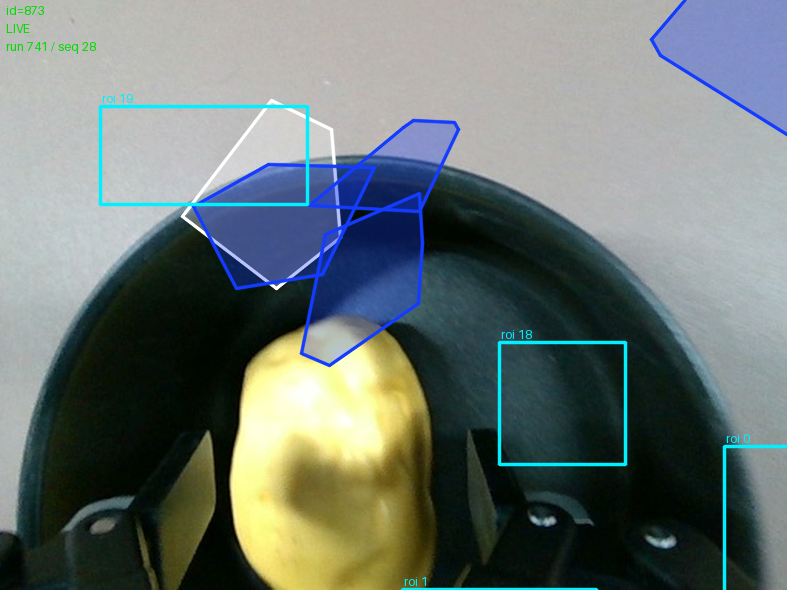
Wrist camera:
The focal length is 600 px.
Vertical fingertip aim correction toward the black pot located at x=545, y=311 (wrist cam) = up
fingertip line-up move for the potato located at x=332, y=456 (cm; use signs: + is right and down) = (-0.2, 0.4)
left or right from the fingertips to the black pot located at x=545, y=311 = right
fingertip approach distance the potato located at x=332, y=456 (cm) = 0.5
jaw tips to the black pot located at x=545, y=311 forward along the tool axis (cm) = 4.3
